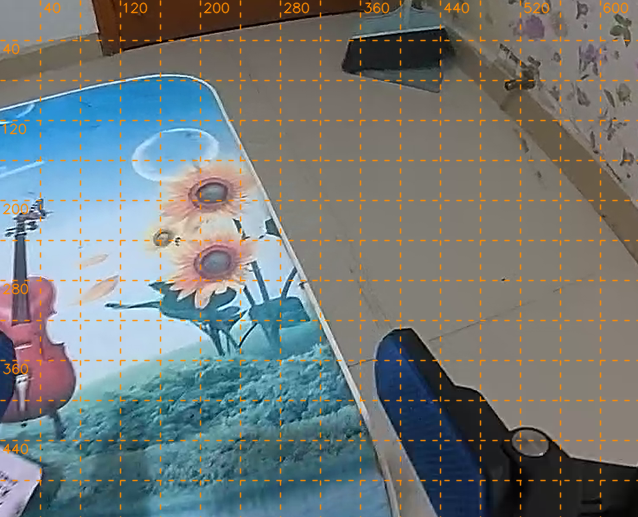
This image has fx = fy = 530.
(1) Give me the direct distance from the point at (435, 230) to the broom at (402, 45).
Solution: about 23.6 in
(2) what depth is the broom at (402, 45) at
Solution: about 53.2 in
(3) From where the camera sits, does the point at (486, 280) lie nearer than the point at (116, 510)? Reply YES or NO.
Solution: NO
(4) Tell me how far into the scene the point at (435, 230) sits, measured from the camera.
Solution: about 41.0 in
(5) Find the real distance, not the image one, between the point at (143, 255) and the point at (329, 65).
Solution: about 52.2 in
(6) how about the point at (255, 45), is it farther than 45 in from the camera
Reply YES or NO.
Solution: YES
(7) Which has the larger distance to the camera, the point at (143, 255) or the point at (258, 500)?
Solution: the point at (143, 255)
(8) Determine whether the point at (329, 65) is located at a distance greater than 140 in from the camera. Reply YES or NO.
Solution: NO
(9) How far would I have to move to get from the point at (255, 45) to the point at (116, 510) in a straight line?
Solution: about 60.8 in
